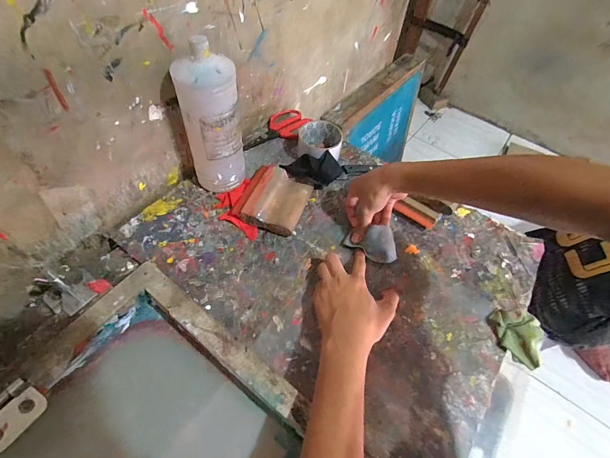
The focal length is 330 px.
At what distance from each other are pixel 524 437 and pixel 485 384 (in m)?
0.82

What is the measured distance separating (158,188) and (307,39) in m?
0.41

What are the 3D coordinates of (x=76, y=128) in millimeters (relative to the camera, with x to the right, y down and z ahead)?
(-273, -119, 398)

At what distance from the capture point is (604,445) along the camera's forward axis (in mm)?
938

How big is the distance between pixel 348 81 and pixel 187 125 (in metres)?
0.55

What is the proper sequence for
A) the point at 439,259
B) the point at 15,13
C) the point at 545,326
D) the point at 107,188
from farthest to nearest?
1. the point at 545,326
2. the point at 439,259
3. the point at 107,188
4. the point at 15,13

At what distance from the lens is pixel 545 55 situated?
149.1 centimetres

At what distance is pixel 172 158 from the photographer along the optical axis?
54.8 cm

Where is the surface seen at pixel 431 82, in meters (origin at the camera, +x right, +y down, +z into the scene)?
(0.684, -0.789, 1.789)

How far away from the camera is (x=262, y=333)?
444 millimetres

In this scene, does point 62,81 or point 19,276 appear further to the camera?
point 19,276

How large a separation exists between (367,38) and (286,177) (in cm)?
51.2

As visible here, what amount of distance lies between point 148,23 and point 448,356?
0.57 meters

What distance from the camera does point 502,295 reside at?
504 mm

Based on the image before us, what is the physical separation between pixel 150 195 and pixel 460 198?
0.47 metres

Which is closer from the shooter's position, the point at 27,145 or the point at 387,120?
the point at 27,145

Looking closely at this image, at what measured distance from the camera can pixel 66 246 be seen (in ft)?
1.56

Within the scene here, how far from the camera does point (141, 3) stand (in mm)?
381

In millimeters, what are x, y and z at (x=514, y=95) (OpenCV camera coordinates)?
(1076, -685, 1698)

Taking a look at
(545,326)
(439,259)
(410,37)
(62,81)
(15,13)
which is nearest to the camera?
(15,13)

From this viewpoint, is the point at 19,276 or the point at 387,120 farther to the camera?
the point at 387,120

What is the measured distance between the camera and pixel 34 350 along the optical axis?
379 mm

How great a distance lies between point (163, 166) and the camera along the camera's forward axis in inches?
21.35
